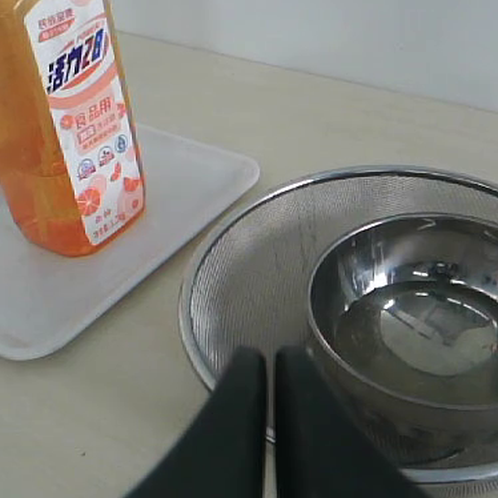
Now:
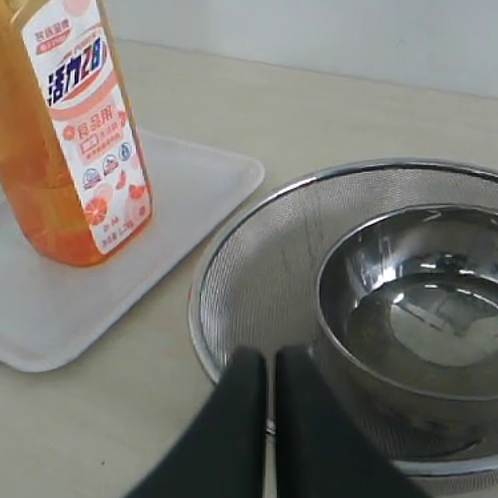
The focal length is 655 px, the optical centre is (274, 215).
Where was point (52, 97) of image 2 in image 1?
[52, 86]
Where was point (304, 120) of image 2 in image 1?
[302, 122]
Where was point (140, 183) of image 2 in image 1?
[135, 176]
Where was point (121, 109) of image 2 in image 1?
[120, 101]
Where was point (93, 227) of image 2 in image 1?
[86, 217]
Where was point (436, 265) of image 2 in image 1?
[428, 274]
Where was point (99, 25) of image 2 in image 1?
[102, 16]
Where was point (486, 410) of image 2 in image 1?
[472, 420]
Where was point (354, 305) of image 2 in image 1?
[344, 309]
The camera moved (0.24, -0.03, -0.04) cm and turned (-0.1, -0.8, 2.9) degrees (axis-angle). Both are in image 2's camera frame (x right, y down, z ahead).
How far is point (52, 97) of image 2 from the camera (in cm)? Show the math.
In image 1: (52, 86)
Lens distortion: small
Corrected for the turn = (52, 86) rotated by (0.1, 0.8, -2.9) degrees = (56, 97)
Shift in x = 56 - 52 = 4 px, too small to triangulate
Estimated depth ≈ 40.1 cm
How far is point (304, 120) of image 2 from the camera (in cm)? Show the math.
In image 1: (302, 122)
Lens distortion: small
Corrected for the turn = (302, 122) rotated by (0.1, 0.8, -2.9) degrees = (306, 119)
Shift in x = 306 - 304 = 2 px, too small to triangulate
Estimated depth ≈ 63.6 cm
